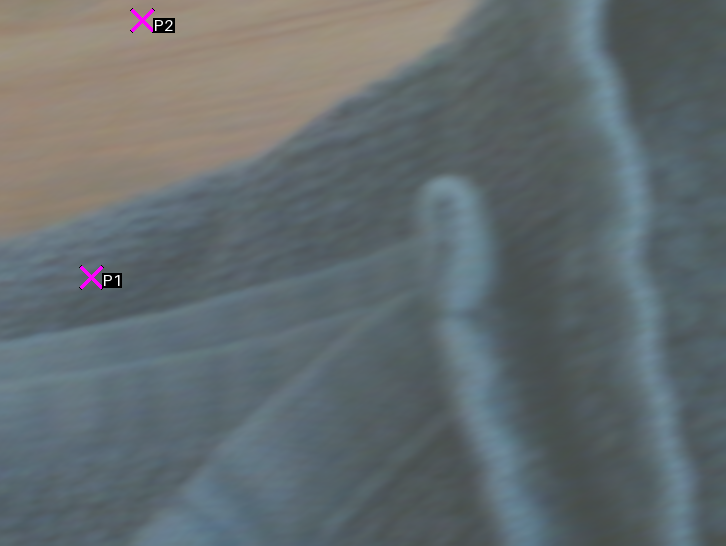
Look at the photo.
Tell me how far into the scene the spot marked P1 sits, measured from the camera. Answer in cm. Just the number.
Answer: 23.1
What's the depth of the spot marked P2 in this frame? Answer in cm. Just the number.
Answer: 25.5
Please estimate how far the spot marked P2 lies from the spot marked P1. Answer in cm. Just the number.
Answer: 5.6
